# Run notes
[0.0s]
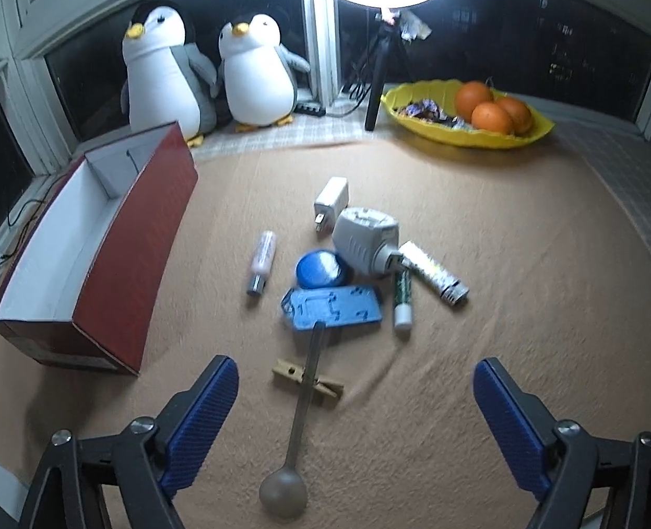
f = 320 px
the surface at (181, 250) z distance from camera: 368 millimetres
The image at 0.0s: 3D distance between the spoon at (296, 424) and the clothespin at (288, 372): 43 millimetres
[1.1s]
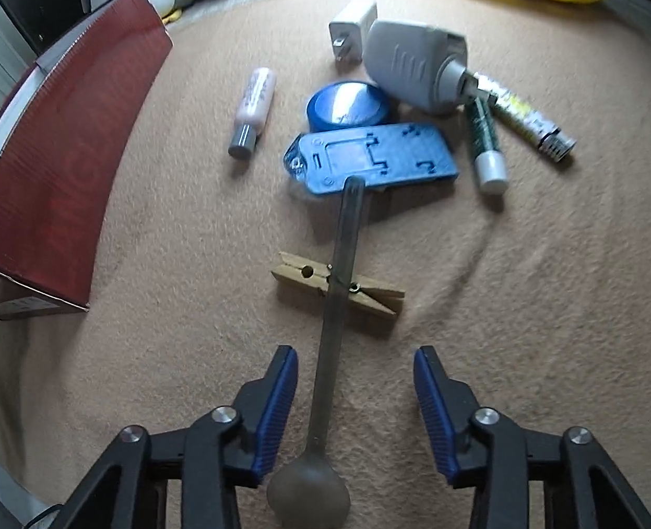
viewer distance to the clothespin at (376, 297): 138 millimetres
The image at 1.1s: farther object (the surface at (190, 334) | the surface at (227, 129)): the surface at (227, 129)
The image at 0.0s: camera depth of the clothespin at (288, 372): 251 millimetres
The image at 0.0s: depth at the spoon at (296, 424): 226 millimetres
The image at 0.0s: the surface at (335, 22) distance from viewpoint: 463 millimetres
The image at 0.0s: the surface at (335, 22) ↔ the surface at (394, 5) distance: 148 millimetres
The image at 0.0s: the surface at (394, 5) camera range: 354 millimetres
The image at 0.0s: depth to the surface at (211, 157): 501 millimetres
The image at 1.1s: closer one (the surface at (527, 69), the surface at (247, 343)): the surface at (247, 343)
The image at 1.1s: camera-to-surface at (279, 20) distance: 257 millimetres
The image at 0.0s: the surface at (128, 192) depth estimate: 282 millimetres
